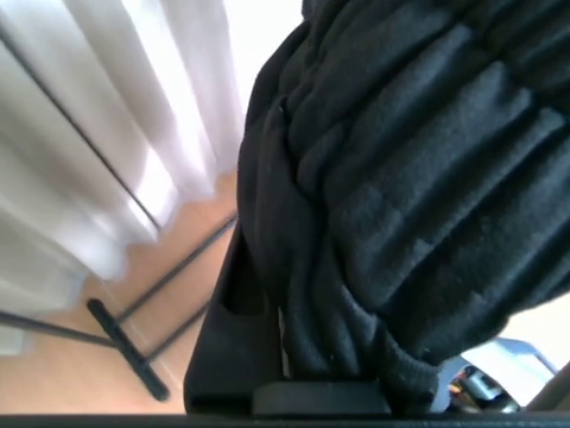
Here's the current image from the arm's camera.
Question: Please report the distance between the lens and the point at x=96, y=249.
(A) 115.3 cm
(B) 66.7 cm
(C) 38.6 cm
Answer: (A) 115.3 cm

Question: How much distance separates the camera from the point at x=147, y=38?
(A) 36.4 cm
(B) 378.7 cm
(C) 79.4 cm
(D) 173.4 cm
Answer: (C) 79.4 cm

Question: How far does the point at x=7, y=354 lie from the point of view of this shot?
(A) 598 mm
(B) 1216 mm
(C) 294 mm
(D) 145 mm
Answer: (B) 1216 mm

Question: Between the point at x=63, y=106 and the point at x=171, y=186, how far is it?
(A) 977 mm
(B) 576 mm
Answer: (B) 576 mm

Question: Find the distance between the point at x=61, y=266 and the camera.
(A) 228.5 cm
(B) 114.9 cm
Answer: (B) 114.9 cm

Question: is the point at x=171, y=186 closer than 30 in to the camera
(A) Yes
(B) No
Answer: (B) No

